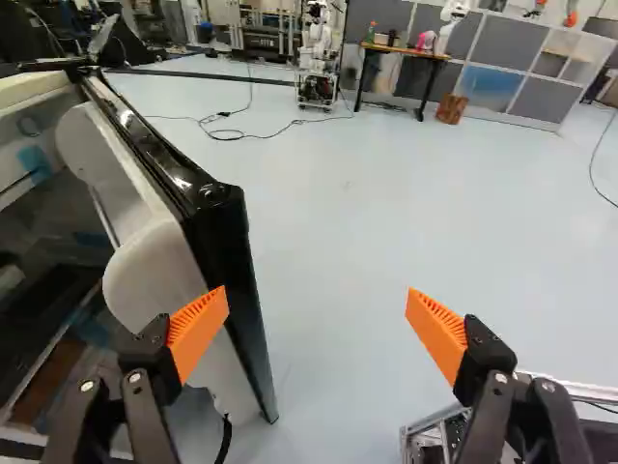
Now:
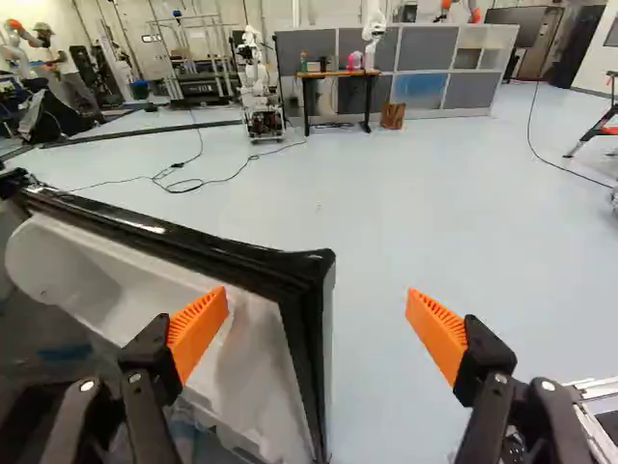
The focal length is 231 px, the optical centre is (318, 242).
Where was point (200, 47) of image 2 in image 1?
[271, 0]
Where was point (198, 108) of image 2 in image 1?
[256, 62]
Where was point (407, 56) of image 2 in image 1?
[483, 47]
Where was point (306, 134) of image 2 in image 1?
[355, 110]
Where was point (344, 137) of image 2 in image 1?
[394, 121]
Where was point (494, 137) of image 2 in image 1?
[555, 157]
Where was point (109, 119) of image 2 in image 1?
[171, 57]
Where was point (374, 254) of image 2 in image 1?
[387, 240]
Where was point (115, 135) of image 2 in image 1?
[174, 73]
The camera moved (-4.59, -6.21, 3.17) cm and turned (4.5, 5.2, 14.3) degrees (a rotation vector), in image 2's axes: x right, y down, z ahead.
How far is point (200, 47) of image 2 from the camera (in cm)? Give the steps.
In image 1: (271, 0)
Lens distortion: too large to triangulate
Depth by eye ≈ 570.7 cm
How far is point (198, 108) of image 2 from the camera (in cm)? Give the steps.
In image 1: (256, 62)
Lens distortion: small
With the camera's turn undone = (256, 62) rotated by (-4.5, -5.2, -14.3) degrees = (197, 106)
Disparity in y = 106 - 108 = -2 px, too small to triangulate
Depth by eye ≈ 538.9 cm
